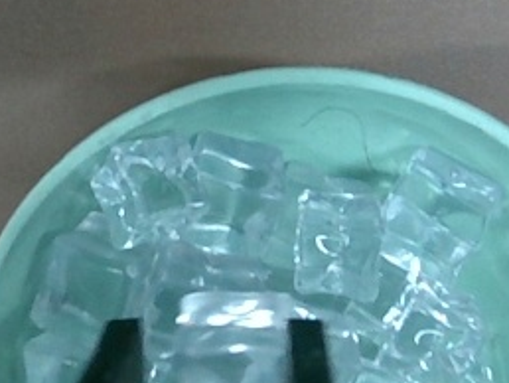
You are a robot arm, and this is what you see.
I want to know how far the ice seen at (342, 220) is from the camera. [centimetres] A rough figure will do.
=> 18
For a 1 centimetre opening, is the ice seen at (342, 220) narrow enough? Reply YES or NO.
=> NO.
